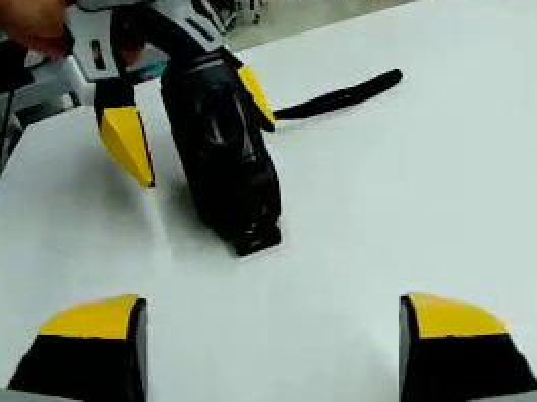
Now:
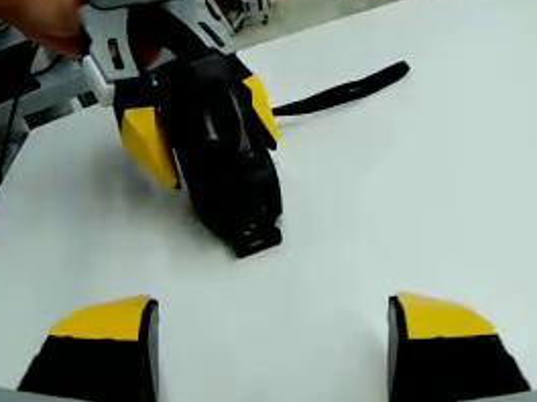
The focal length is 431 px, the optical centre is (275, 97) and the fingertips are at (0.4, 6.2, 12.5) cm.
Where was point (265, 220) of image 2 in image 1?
[266, 220]
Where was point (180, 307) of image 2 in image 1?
[175, 306]
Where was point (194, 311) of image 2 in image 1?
[194, 308]
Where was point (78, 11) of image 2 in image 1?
[63, 11]
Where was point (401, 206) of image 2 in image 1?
[396, 209]
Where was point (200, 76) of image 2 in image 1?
[209, 81]
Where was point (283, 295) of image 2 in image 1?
[282, 294]
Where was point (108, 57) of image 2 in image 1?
[90, 58]
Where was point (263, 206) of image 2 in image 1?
[264, 207]
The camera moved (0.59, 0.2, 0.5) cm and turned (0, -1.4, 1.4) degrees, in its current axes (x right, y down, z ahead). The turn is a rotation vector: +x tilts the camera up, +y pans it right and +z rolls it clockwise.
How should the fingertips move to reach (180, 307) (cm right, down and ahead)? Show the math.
In image 1: (175, 306)
Lens distortion: too large to triangulate
Depth by eye ≈ 16.7 cm
Right of the camera ≈ -4.1 cm
Down from the camera ≈ 9.1 cm
Offset = (right, down, depth) − fingertips = (-4.1, 9.1, 16.7) − (0.4, 6.2, 12.5) = (-4.5, 2.9, 4.2) cm
Is that point where the fingertips would close? no
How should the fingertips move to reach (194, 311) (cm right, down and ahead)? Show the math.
In image 1: (194, 308)
Lens distortion: too large to triangulate
Depth by eye ≈ 16.4 cm
Right of the camera ≈ -3.4 cm
Down from the camera ≈ 9.1 cm
Offset = (right, down, depth) − fingertips = (-3.4, 9.1, 16.4) − (0.4, 6.2, 12.5) = (-3.8, 2.9, 3.9) cm
Is that point where the fingertips would close? no
